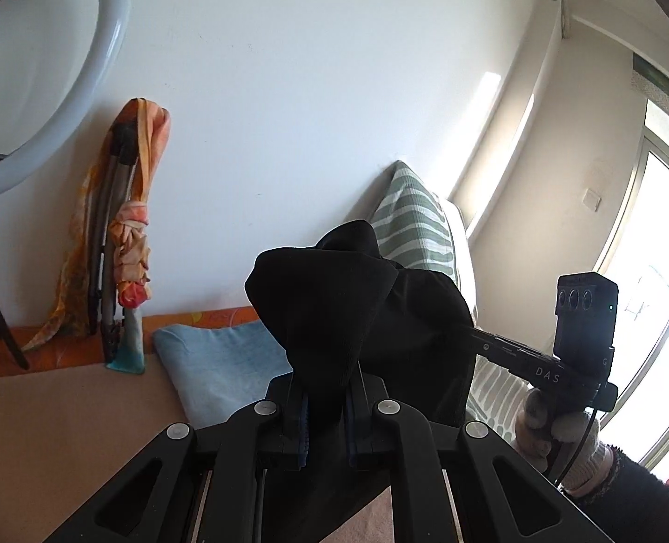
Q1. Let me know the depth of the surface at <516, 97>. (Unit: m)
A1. About 0.883 m.

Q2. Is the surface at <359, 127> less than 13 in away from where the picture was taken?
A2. no

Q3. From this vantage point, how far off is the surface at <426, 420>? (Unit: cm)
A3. 7.1 cm.

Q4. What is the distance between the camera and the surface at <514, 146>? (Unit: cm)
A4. Somewhere near 99.5 cm.

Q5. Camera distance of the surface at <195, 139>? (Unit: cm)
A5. 31.4 cm or so.

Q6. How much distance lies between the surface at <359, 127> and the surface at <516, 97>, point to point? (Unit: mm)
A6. Close to 956 mm.

